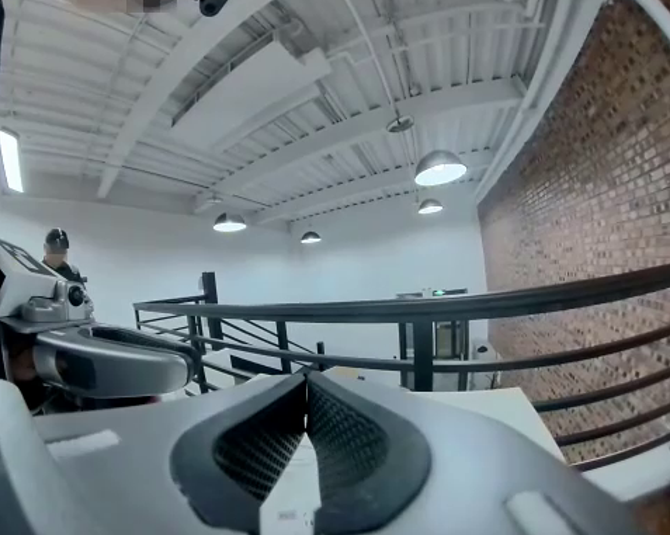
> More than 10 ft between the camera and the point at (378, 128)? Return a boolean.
false
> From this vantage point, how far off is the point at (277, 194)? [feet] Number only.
14.5
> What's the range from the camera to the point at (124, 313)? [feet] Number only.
8.1
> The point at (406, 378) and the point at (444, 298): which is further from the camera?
point at (406, 378)
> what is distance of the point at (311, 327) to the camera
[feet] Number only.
19.2
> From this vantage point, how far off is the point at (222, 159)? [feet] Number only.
8.9
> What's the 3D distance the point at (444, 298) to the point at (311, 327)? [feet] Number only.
18.2
